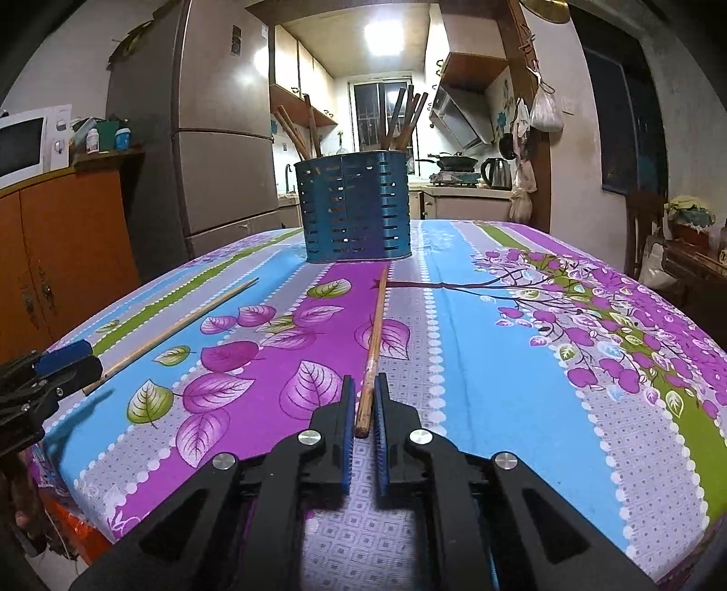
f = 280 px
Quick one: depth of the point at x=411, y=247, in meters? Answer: About 0.401 m.
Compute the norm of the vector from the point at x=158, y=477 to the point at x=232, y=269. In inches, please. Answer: About 13.7 in.
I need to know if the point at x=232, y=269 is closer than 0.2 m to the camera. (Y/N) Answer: N.
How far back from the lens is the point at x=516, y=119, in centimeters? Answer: About 101.4 cm.
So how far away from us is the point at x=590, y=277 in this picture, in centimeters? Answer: About 24.6 cm.
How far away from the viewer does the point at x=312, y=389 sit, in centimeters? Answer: About 13.9 cm.
